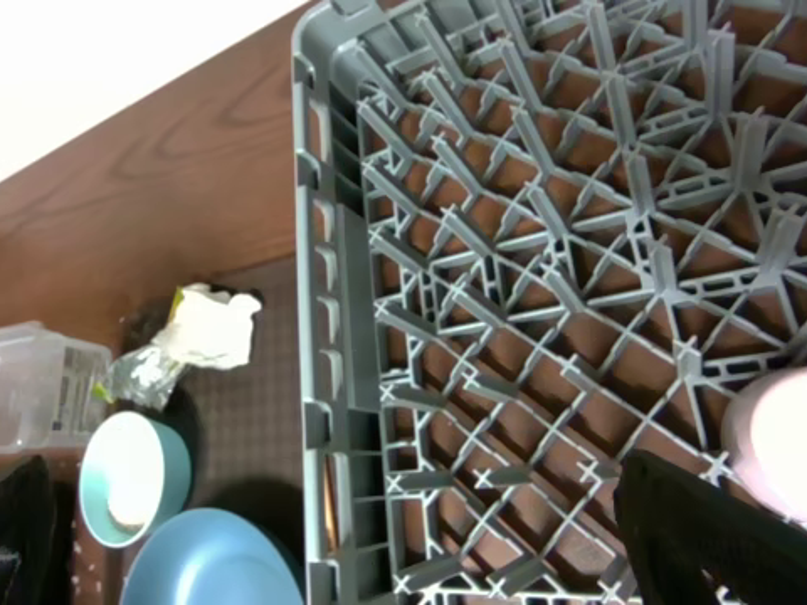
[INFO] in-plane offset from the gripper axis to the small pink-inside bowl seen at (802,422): Right by 0.184 metres and down by 0.063 metres.
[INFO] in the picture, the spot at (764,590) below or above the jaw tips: Below.
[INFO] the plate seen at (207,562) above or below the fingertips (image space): Below.
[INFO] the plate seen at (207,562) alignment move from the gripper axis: Left by 0.116 metres and down by 0.332 metres.
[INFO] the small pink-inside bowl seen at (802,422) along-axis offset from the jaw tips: 0.105 metres.
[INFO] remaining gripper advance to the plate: 0.262 metres.
